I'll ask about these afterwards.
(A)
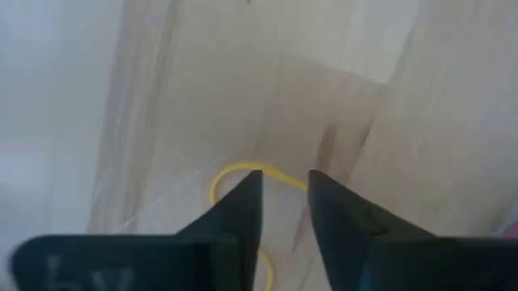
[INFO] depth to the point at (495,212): 12.3 centimeters
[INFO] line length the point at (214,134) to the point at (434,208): 11.0 centimeters
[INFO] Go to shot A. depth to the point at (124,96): 12.1 centimeters
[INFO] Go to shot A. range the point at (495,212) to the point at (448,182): 2.7 centimeters
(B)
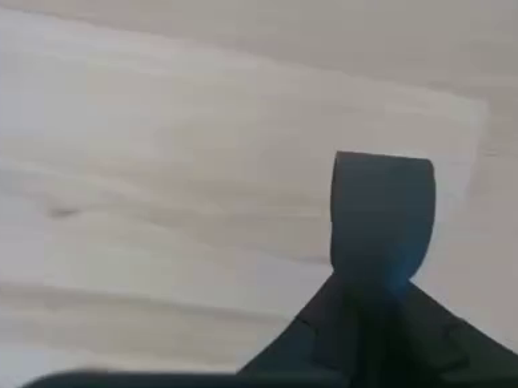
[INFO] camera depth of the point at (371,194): 8.3 centimeters
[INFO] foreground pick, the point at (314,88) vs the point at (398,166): The point at (398,166)
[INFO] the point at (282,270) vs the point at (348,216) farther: The point at (282,270)
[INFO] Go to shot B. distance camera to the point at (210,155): 14.9 centimeters
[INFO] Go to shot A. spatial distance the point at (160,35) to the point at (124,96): 3.3 centimeters
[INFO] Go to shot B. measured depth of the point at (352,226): 8.4 centimeters
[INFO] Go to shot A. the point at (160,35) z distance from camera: 11.3 centimeters
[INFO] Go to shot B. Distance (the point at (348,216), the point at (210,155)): 7.5 centimeters
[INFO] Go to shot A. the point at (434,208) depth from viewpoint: 12.4 centimeters
